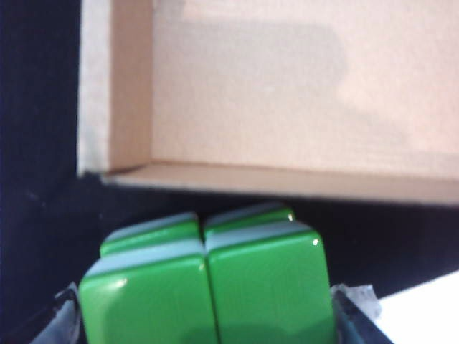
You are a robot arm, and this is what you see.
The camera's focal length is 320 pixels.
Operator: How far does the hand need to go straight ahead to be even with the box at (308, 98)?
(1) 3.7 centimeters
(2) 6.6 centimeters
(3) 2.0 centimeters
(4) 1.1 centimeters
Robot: 2
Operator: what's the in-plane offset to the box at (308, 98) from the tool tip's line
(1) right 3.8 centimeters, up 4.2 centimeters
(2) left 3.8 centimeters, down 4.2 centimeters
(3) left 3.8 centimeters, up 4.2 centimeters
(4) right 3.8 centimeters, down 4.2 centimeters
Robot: 1
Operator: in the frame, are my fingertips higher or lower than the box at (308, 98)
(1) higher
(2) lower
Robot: 2
